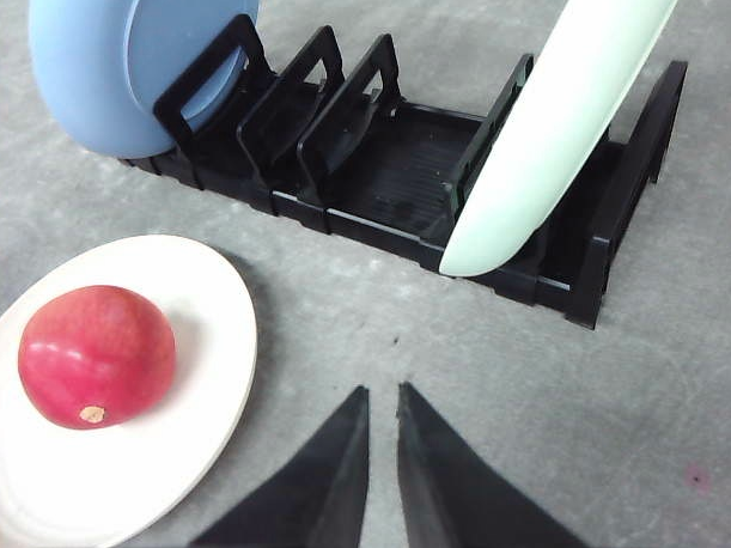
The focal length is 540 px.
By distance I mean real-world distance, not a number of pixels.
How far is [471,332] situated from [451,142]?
142 mm

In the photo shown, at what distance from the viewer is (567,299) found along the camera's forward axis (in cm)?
27.6

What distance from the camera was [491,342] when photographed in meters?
0.29

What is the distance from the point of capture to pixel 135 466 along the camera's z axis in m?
0.31

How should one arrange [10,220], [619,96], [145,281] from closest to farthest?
[619,96] < [145,281] < [10,220]

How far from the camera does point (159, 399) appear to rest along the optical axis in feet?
1.02

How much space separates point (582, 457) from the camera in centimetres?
25.0

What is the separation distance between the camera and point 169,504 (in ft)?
0.90

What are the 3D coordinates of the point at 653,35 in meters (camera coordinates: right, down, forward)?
(0.092, -0.076, 0.170)

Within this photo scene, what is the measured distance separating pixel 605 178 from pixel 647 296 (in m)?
0.07

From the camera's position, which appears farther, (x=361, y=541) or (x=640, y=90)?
(x=640, y=90)

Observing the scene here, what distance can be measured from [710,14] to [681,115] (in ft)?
0.34

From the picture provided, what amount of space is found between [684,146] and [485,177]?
21.3 cm

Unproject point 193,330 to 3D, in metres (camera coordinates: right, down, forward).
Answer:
(-0.110, 0.036, 0.352)

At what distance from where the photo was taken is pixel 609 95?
0.553 ft

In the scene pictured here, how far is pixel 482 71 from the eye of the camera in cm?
40.7

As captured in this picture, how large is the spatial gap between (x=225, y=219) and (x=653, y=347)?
0.29 m

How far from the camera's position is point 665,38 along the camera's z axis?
0.37 m

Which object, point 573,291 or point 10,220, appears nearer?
point 573,291

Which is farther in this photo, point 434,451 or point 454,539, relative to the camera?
point 434,451

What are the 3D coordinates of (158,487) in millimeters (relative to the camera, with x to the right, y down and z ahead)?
(-110, 114, 293)

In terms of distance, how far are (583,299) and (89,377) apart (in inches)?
9.80

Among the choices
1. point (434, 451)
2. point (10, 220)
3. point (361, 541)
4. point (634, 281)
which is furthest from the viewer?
point (10, 220)
